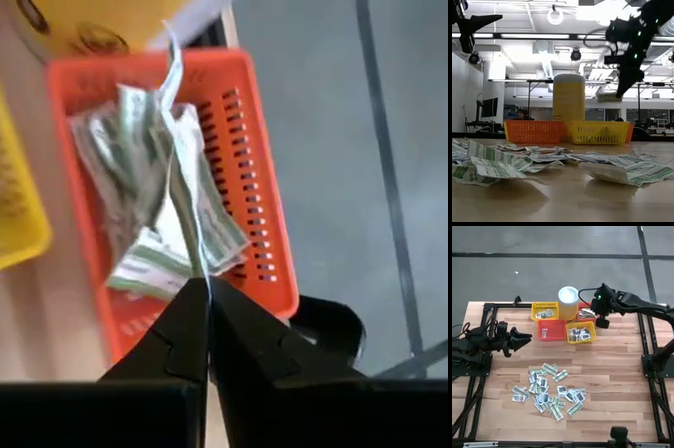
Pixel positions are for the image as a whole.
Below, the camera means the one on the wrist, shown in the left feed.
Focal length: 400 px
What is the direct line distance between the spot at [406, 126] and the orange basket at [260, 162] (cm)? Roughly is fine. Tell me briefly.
About 174 cm, straight-line.

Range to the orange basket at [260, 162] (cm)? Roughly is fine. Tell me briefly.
Roughly 23 cm.

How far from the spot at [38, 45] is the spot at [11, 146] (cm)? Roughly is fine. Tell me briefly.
My estimate is 8 cm.

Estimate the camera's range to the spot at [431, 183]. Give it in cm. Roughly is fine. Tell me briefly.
The camera is 186 cm from the spot at [431, 183].

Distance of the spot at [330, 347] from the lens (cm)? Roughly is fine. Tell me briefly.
About 29 cm.

